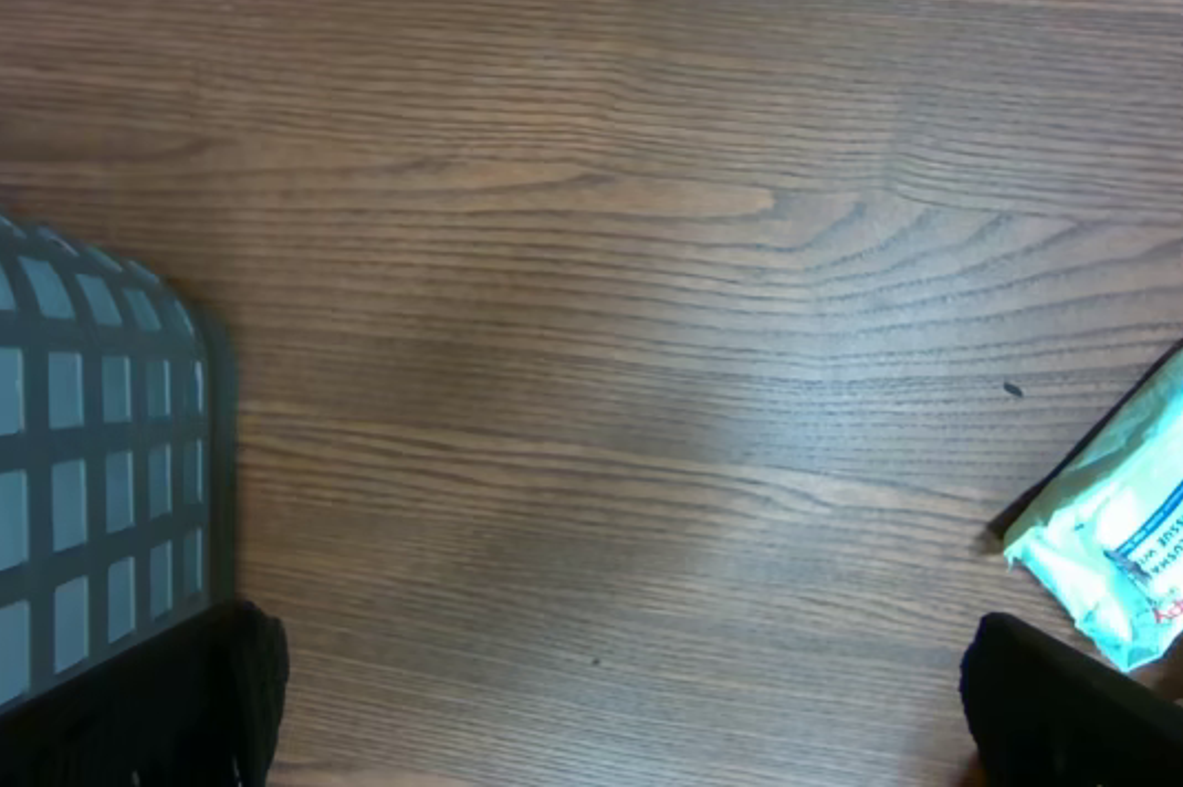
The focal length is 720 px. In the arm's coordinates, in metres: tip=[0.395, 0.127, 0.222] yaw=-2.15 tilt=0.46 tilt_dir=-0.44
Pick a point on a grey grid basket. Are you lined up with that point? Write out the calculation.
Grey grid basket: at (63, 558)
Where the gripper would land: (648, 466)
Gap right in the image ≈ -0.174 m
Gap up in the image ≈ -0.019 m
Image right, in the arm's axes = (cos(yaw), sin(yaw)) = (cos(-2.15), sin(-2.15)) = (-0.547, -0.837)
Image up, in the arm's axes = (-sin(yaw), cos(yaw)) = (0.837, -0.547)
Move = gap right · image right + gap up · image up = -0.174 · (-0.547, -0.837) + (-0.019) · (0.837, -0.547) = (0.079, 0.156) m
Goal = tip + move = (0.395, 0.127) + (0.079, 0.156) = (0.474, 0.283) m
Length of the move = √(0.079² + 0.156²) = 0.175 m
Lined up (within 0.02 m)? 0.175 ≥ 0.02, so no
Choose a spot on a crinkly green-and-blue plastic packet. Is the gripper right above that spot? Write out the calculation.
Crinkly green-and-blue plastic packet: at (1161, 509)
Where the gripper would land: (648, 466)
Gap right in the image ≈ 0.203 m
Gap up in the image ≈ -0.011 m
Image right, in the arm's axes = (cos(yaw), sin(yaw)) = (cos(-2.15), sin(-2.15)) = (-0.547, -0.837)
Image up, in the arm's axes = (-sin(yaw), cos(yaw)) = (0.837, -0.547)
Move = gap right · image right + gap up · image up = 0.203 · (-0.547, -0.837) + (-0.011) · (0.837, -0.547) = (-0.120, -0.164) m
Goal = tip + move = (0.395, 0.127) + (-0.120, -0.164) = (0.275, -0.037) m
Length of the move = √((-0.120)² + (-0.164)²) = 0.203 m
Lined up (within 0.02 m)? 0.203 ≥ 0.02, so no
